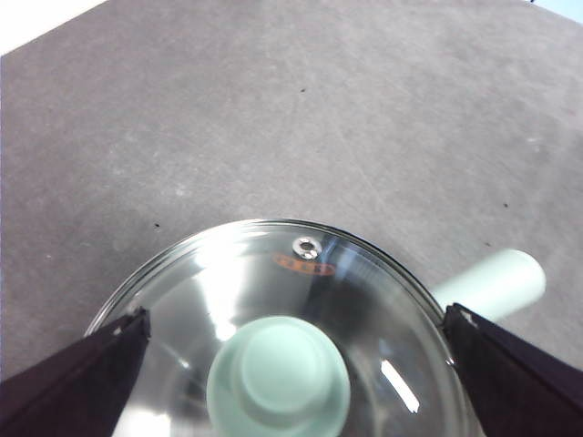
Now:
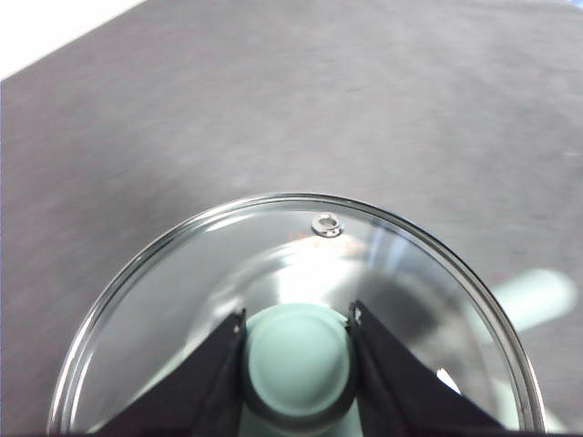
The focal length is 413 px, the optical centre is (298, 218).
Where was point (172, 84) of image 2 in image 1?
[109, 94]
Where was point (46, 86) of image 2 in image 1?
out of view
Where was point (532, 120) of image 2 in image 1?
[490, 109]
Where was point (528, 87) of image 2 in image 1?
[483, 78]
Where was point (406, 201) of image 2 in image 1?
[366, 198]
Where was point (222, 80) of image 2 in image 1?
[164, 87]
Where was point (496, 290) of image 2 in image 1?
[468, 285]
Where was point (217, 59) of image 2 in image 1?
[158, 67]
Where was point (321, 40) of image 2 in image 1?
[268, 43]
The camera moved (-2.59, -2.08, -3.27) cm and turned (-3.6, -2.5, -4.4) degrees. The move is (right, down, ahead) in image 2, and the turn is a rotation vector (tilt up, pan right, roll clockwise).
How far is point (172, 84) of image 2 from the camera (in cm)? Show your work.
In image 1: (109, 94)
Lens distortion: small
With the camera's turn undone = (109, 94) rotated by (3.6, 2.5, 4.4) degrees = (138, 54)
Parallax in x = 138 - 172 = -34 px
Pixels from centre = 138 - 298 = -160 px
Depth = (focal length * move right - pixels from centre * move ahead) / parallax = (413 * (-2.59) - (-160) * (-3.27)) / (-34) = (-1069.67 - 523.2) / (-34) = -1592.87 / (-34) = 46.8 cm
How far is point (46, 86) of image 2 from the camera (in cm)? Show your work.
In image 1: out of view, so can't triangulate
Depth: about 45.4 cm
